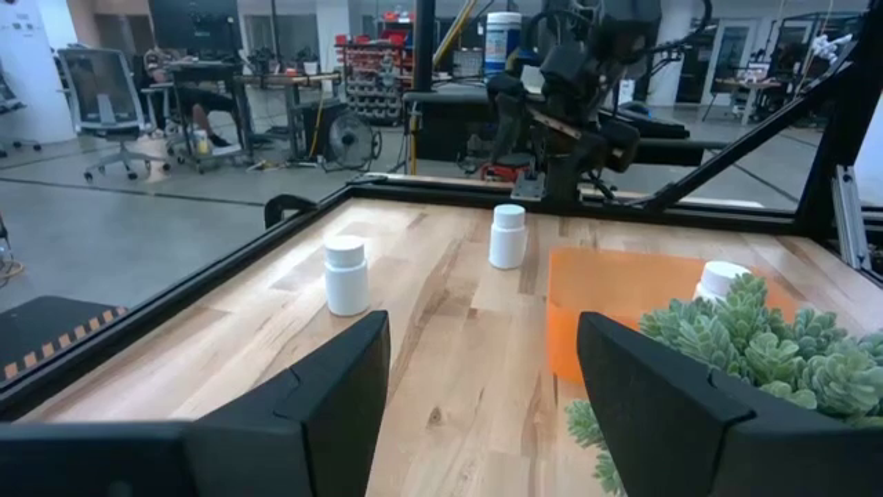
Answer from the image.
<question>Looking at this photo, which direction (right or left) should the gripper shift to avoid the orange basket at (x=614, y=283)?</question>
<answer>left</answer>
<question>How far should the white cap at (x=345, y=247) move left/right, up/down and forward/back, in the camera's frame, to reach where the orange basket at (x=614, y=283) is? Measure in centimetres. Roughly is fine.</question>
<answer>right 25 cm; down 3 cm; forward 0 cm</answer>
